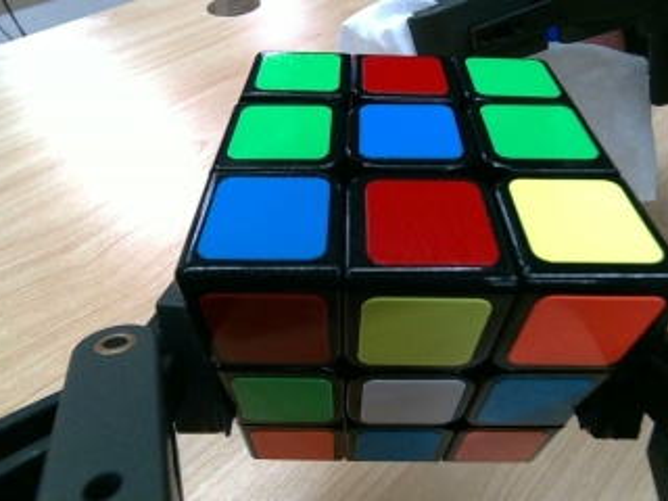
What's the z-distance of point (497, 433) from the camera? 0.085 m
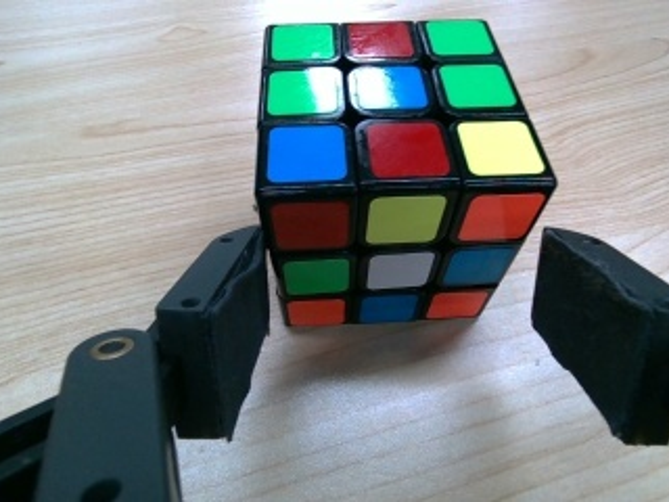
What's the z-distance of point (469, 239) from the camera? 0.081 m
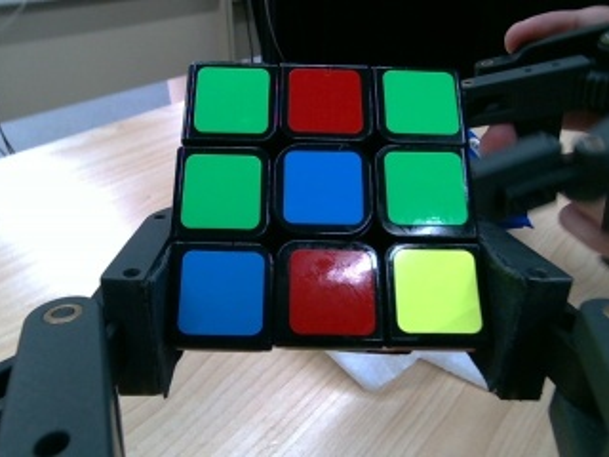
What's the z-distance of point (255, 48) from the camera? 1.889 m
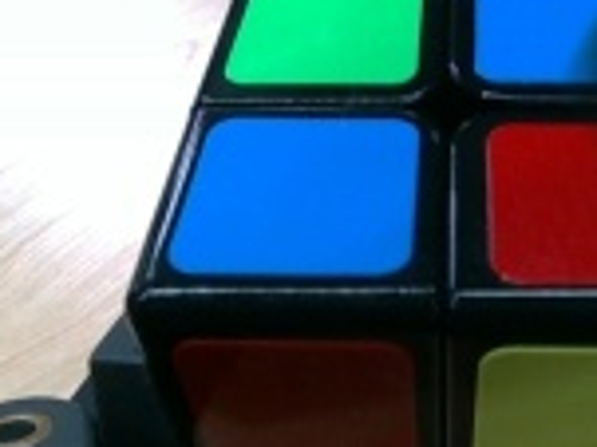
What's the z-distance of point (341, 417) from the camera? 0.064 m
